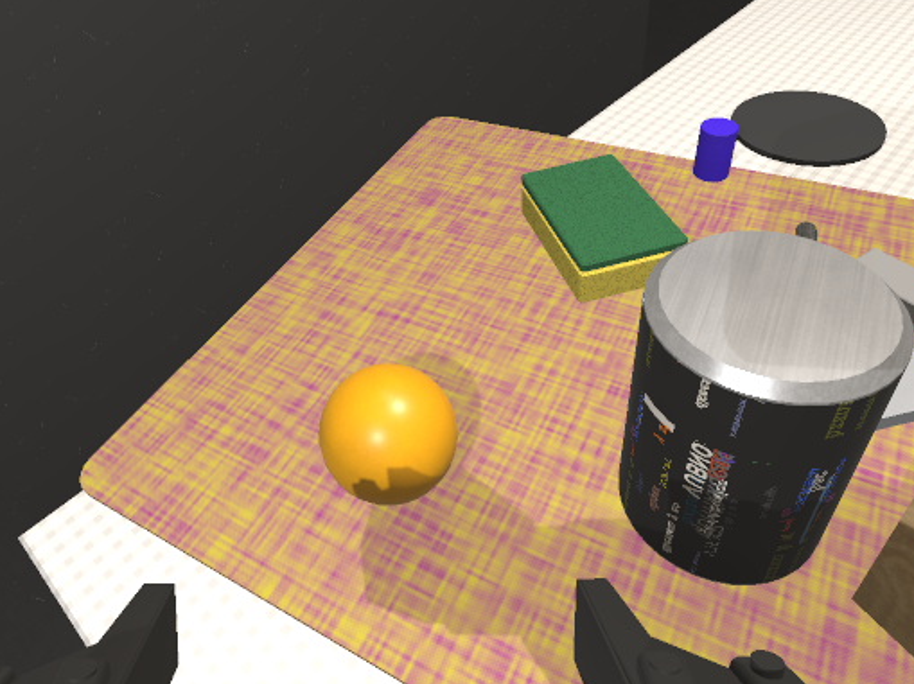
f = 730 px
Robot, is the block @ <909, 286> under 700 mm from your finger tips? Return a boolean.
true

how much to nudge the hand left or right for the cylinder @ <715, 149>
199 mm to the right

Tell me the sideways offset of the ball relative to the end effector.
3 mm to the right

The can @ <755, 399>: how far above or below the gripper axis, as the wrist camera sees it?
20 mm up

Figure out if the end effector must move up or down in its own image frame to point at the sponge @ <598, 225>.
up

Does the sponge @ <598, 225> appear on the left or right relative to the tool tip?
right

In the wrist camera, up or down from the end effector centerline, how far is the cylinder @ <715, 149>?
94 mm up

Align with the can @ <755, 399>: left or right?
right

